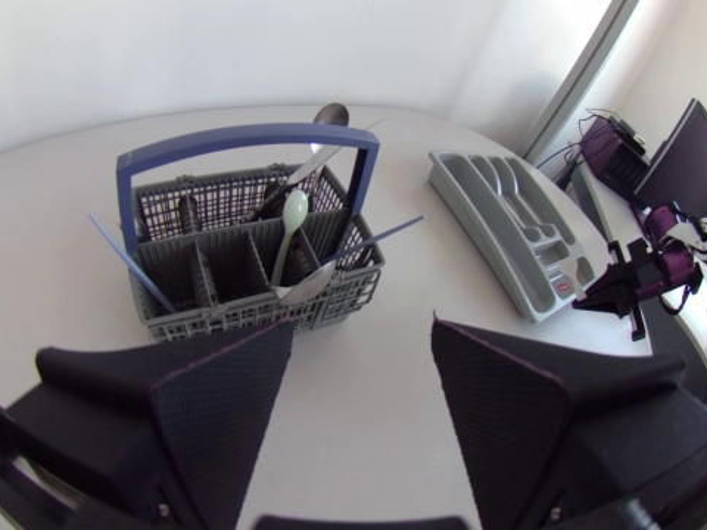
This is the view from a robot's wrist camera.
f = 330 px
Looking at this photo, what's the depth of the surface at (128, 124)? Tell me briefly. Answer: 47.9cm or so.
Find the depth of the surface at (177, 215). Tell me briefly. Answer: About 32.3cm.
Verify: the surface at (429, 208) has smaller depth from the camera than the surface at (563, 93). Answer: Yes.
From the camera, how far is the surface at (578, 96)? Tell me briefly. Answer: 66.7cm, roughly.
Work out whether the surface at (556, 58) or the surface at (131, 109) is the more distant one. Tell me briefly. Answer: I think the surface at (556, 58).
